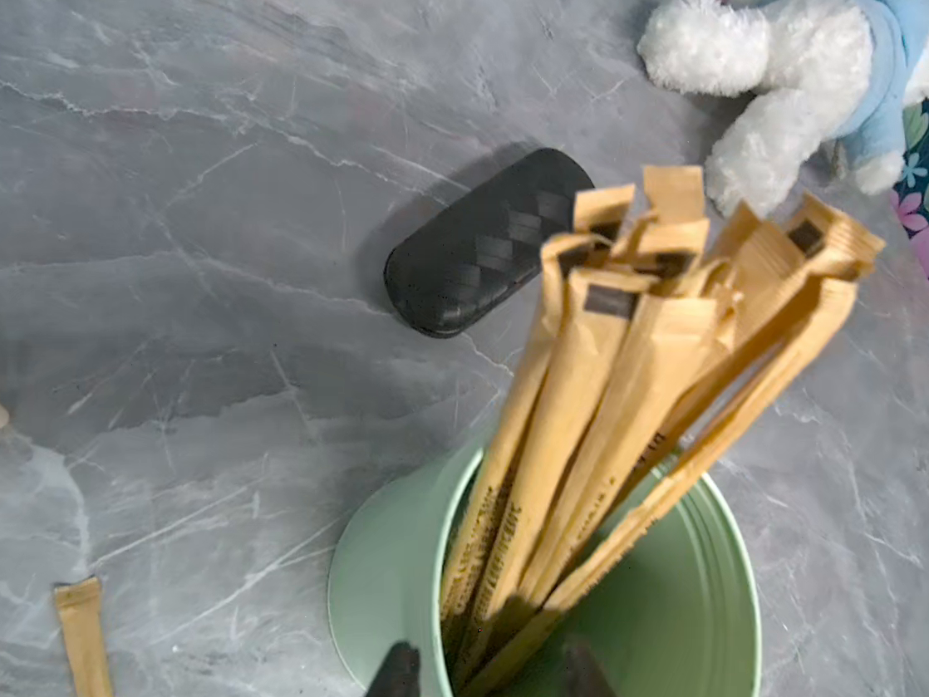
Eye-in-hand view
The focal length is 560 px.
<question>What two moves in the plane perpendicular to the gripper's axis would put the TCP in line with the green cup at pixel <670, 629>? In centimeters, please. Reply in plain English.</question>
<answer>It's 5.7 cm to the right and 7.3 cm down in the gripper's frame.</answer>
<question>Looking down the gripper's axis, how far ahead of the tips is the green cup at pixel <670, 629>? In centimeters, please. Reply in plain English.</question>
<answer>About 6.4 cm along the axis.</answer>
